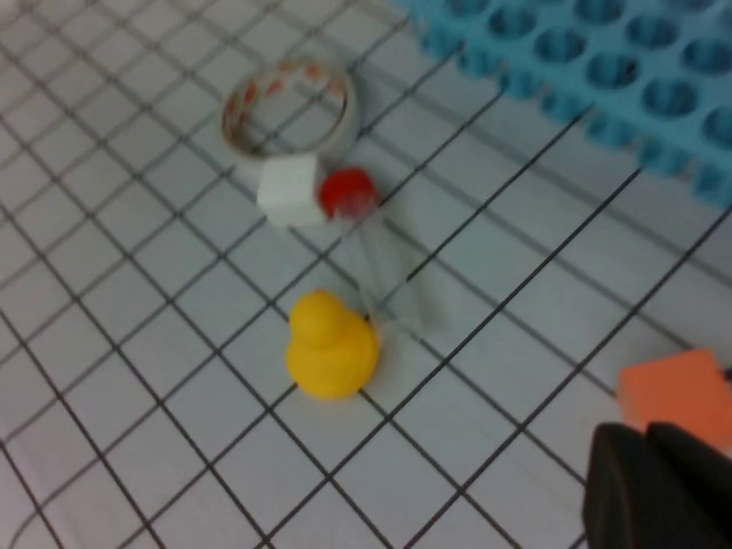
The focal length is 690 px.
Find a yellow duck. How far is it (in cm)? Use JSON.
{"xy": [332, 359], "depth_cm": 33.4}
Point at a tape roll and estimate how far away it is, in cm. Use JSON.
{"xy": [278, 94], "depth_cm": 48.4}
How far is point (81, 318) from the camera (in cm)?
41.8
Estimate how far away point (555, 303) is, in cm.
35.4
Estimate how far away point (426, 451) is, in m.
0.327
